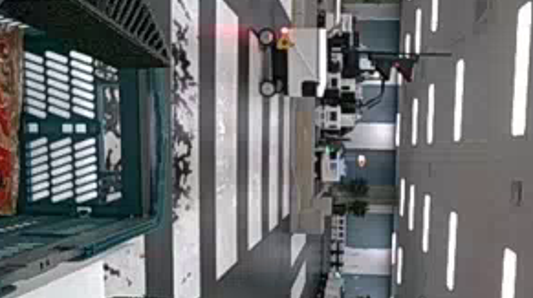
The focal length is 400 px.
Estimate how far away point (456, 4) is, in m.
6.550
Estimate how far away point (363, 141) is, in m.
14.055
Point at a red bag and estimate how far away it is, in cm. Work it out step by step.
Location: (4, 121)
Endpoints: (2, 24), (2, 214)
Span in pixels = 214 − 24 = 190 px
Actual span ≈ 16.9 cm
Distance from the camera = focal length × actual span / span in pixels = 400 × 16.9 / 190 = 35.6 cm
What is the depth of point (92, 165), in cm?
40.7
